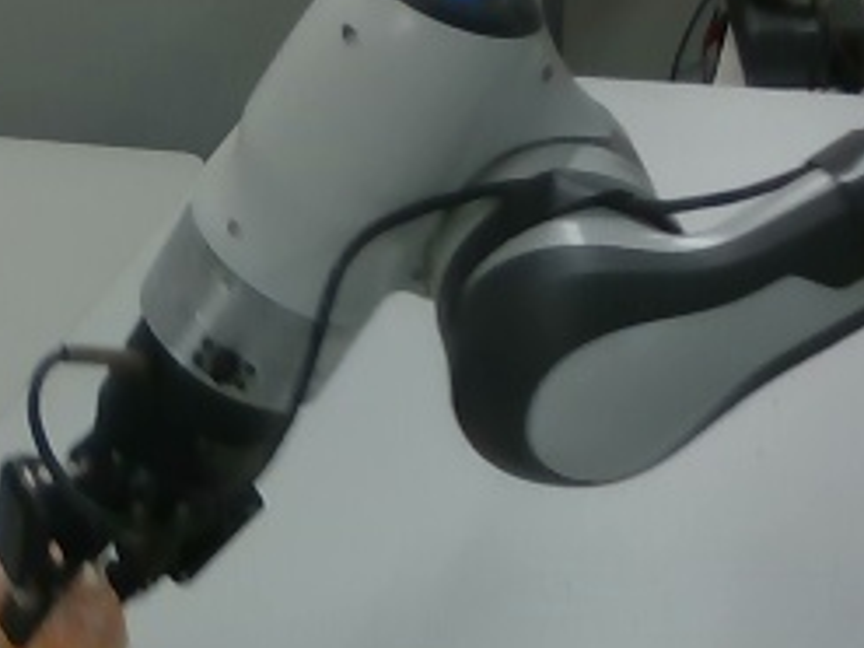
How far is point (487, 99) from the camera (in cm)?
77.7
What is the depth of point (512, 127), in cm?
80.6
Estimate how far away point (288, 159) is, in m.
0.795
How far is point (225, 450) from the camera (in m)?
0.883
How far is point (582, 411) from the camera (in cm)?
76.3
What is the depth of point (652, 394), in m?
0.763
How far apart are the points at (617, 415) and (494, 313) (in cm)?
5.7
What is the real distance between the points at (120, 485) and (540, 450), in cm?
20.6
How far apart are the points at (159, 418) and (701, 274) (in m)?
0.231
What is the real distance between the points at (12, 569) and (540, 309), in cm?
27.6
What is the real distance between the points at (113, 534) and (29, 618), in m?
0.064
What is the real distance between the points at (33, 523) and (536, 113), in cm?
26.5
